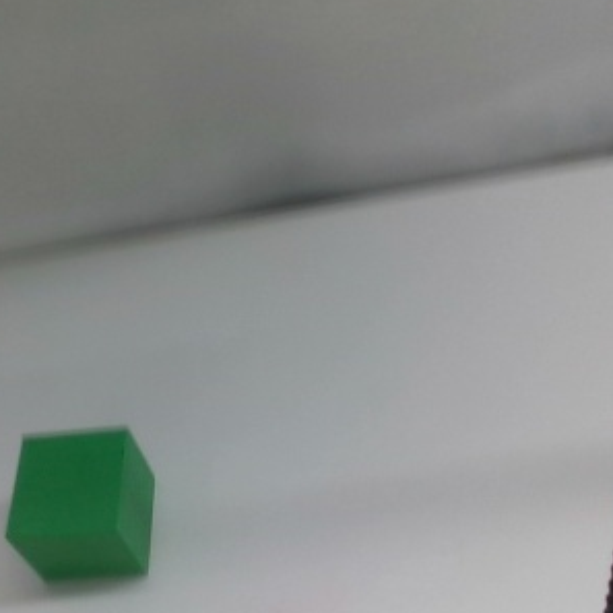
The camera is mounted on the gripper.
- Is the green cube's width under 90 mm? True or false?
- True
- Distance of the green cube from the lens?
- The depth is 397 mm.
